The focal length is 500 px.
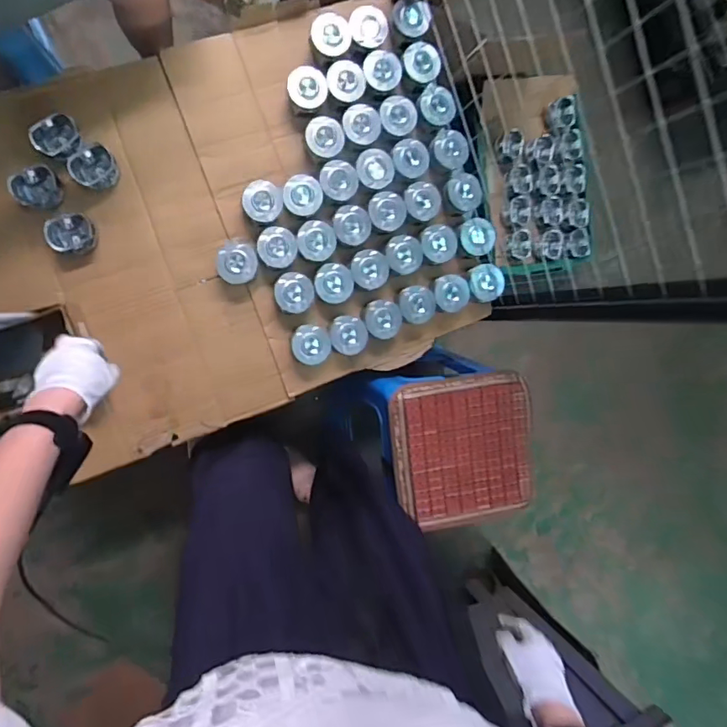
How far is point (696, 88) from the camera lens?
0.564 meters

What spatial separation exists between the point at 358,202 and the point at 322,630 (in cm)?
71.5

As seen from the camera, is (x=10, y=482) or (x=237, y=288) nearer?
(x=10, y=482)

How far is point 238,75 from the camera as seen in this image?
0.880m

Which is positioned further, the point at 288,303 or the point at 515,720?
the point at 288,303

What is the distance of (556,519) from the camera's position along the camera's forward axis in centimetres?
151.3

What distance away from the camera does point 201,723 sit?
28.9cm

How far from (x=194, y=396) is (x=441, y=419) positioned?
47.5 cm

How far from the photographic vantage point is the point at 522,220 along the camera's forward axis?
1.329 metres

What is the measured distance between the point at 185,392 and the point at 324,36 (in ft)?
2.314

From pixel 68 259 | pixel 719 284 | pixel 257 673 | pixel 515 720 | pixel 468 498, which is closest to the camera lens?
pixel 257 673

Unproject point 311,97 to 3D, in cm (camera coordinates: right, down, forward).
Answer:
(-10.0, -48.5, 88.1)

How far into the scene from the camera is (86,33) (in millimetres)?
1094

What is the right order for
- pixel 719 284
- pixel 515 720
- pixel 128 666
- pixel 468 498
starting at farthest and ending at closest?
pixel 128 666
pixel 468 498
pixel 719 284
pixel 515 720

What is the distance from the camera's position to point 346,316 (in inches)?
37.85

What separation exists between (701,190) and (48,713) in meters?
1.593

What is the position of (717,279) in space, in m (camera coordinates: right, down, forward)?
(0.409, -0.102, 0.630)

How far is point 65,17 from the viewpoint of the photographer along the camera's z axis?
1051 millimetres

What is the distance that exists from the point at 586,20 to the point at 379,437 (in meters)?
0.735

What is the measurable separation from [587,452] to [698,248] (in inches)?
43.59

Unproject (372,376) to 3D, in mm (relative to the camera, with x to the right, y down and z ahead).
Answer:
(11, 24, 1072)

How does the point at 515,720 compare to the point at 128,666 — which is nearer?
the point at 515,720

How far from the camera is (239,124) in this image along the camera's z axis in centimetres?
89.4
